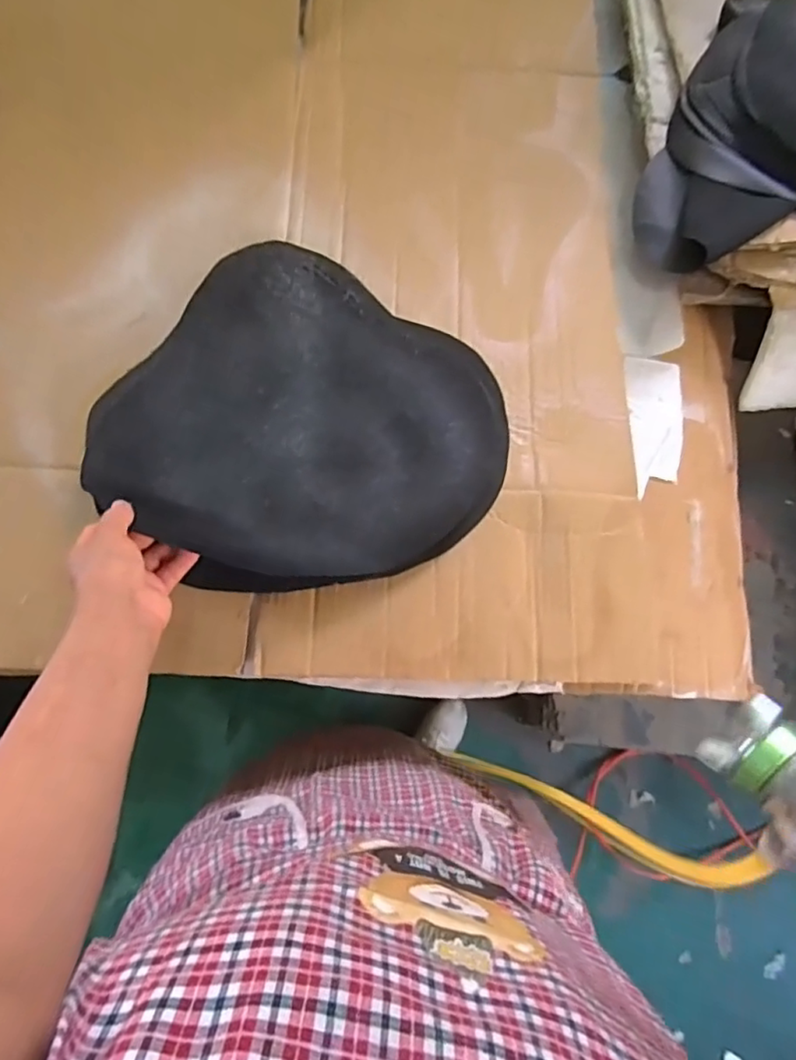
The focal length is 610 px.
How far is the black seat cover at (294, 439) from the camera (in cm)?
57.9
